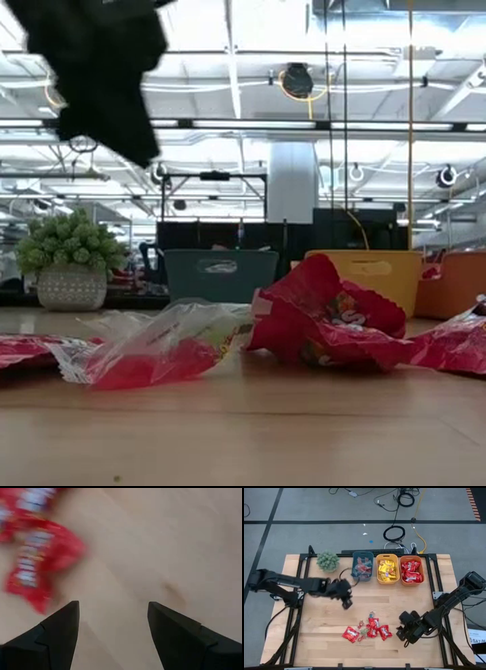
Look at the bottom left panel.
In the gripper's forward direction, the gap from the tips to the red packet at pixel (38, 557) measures 5.2 cm.
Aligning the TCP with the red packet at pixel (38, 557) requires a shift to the left.
